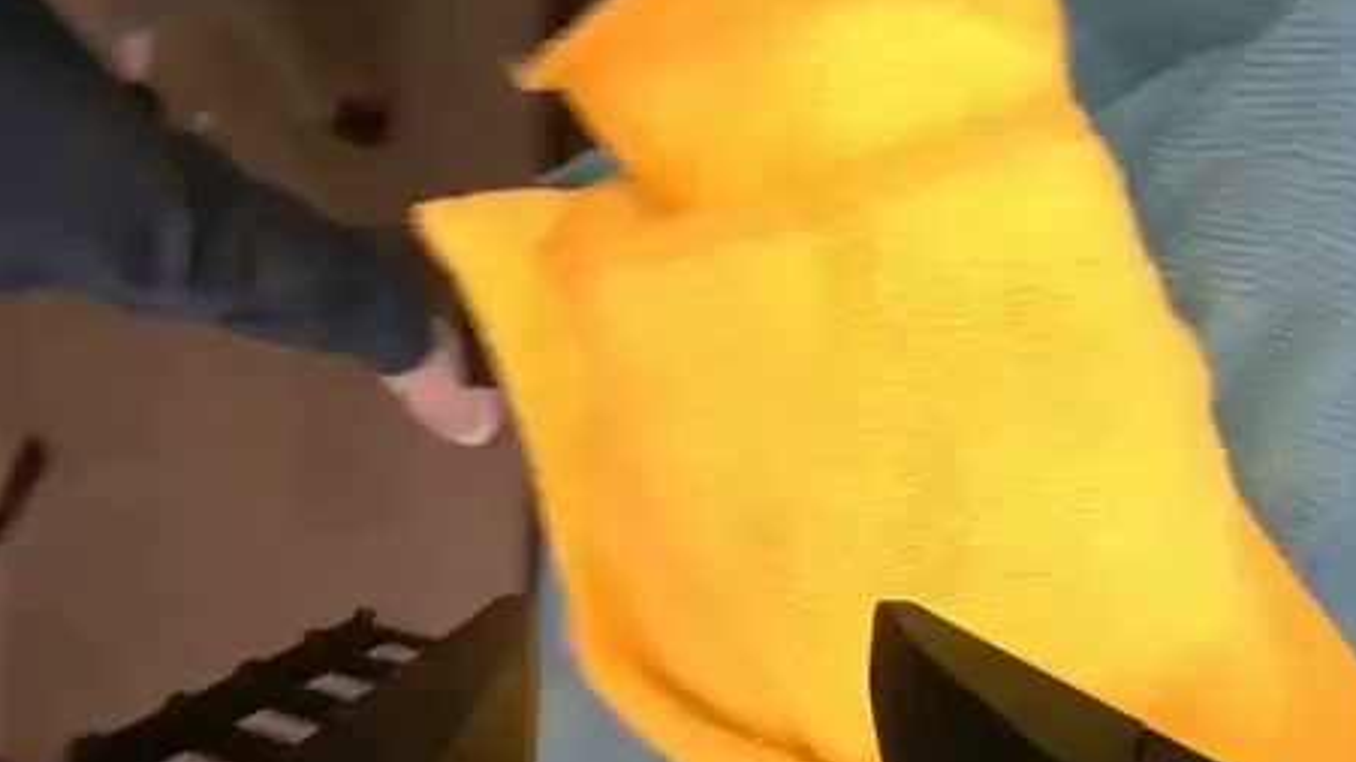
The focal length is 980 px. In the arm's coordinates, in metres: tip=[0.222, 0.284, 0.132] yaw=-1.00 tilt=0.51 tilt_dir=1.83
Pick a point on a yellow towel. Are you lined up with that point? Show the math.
Yellow towel: pixel (920, 432)
Where the gripper would land: (837, 531)
Gap right in the picture ≈ 0.011 m
Gap up in the picture ≈ 0.017 m
Picture right, in the arm's axes = (cos(yaw), sin(yaw)) = (cos(-1.00), sin(-1.00)) = (0.540, -0.841)
Picture up, in the arm's axes = (-sin(yaw), cos(yaw)) = (0.841, 0.540)
Move = gap right × picture right + gap up × picture up = 0.011 × (0.540, -0.841) + 0.017 × (0.841, 0.540) = (0.020, 0.000) m
Target = tip + move = (0.222, 0.284) + (0.020, 0.000) = (0.242, 0.284) m
Length of the move = √(0.020² + 0.000²) = 0.02000 m
Lined up (within 0.02 m)? 0.02000 ≥ 0.02, so no
